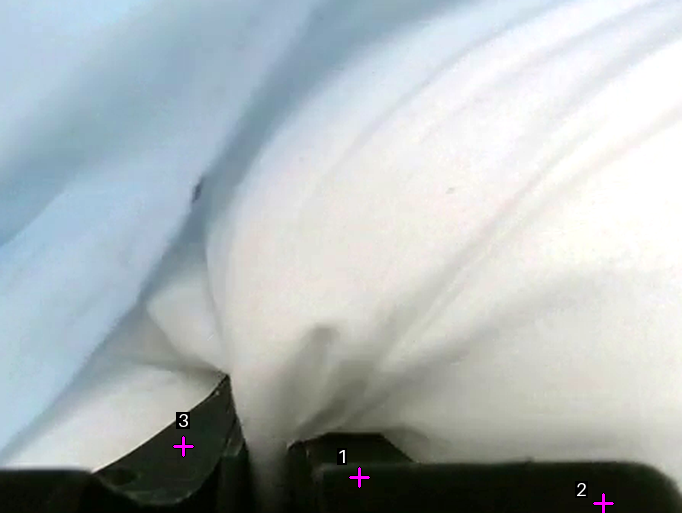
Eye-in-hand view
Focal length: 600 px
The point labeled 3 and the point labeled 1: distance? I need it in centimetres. About 5.9 cm.
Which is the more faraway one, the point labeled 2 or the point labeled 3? The point labeled 3.
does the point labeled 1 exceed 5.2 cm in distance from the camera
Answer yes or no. No.
